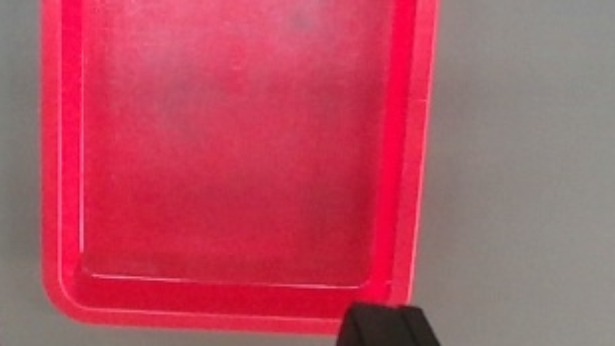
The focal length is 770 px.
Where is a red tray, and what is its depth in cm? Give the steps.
Position in the image: (241, 2)
Edges: (43, 84), (426, 100)
Size in the image = √((426 - 43)² + (100 - 84)²) = 383 px
Actual size ≈ 26.4 cm
Depth = focal length × actual size / size in the image = 770 × 26.4 / 383 = 53.1 cm
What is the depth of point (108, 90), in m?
0.556
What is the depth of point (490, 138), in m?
0.556
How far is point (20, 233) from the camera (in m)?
0.579
